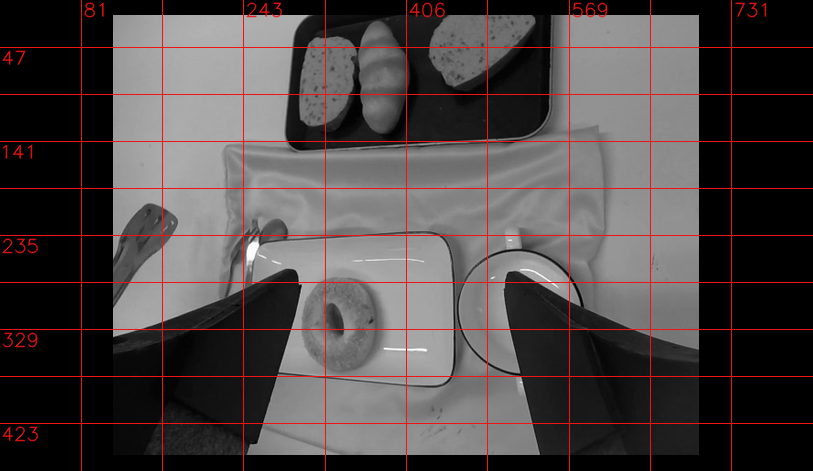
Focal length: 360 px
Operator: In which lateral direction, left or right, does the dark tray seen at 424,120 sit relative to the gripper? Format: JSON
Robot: {"result": "right"}
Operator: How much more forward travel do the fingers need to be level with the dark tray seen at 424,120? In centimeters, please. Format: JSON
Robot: {"result_cm": 28}
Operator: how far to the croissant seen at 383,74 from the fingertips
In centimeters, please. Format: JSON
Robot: {"result_cm": 31}
